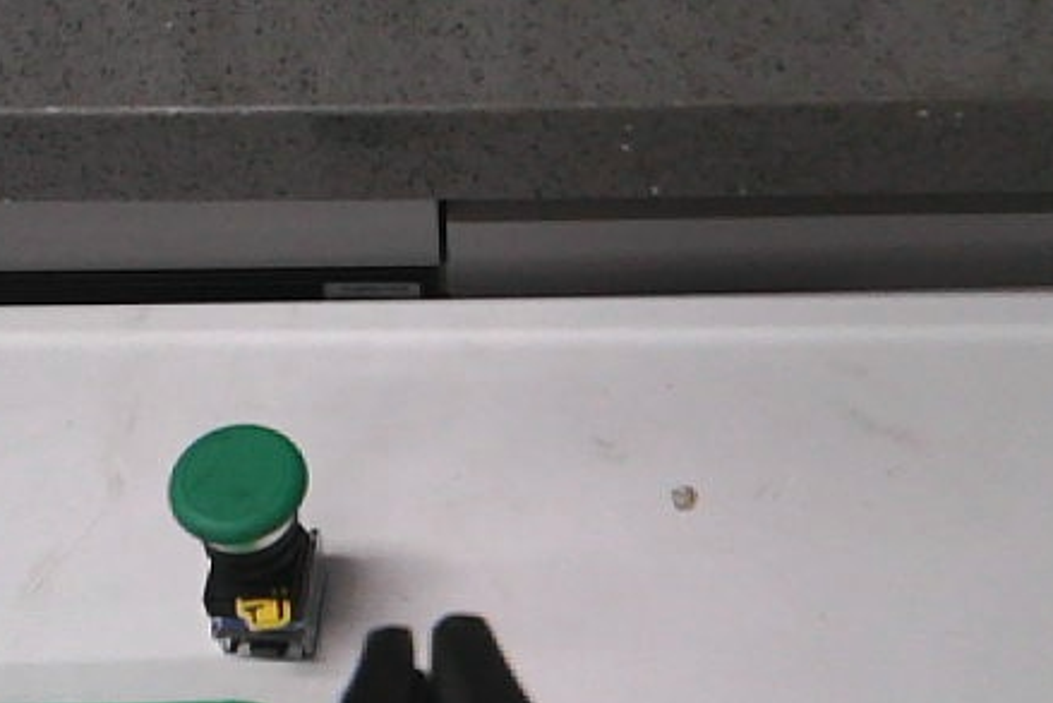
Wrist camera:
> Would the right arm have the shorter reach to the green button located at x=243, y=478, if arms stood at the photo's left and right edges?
No
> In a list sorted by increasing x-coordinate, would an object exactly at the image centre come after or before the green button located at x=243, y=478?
After
